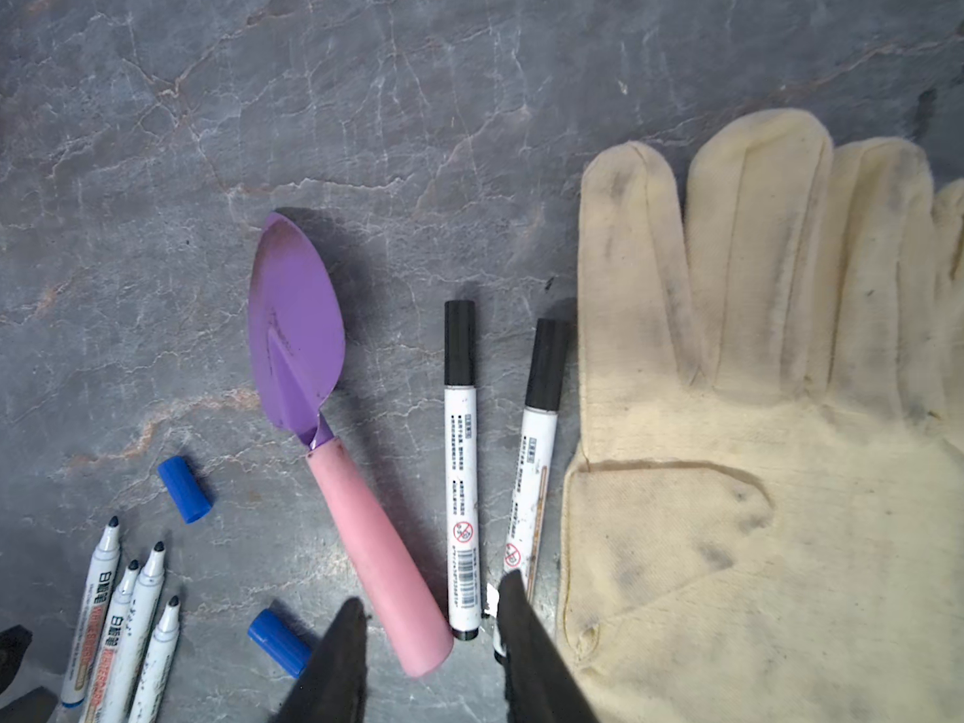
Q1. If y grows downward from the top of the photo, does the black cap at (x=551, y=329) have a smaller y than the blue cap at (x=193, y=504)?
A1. yes

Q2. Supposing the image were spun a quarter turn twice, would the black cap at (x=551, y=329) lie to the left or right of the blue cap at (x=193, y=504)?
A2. left

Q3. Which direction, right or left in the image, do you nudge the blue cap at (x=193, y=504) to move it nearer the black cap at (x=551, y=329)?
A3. right

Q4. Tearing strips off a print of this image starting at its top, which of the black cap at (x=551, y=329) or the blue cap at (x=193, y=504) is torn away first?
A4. the black cap

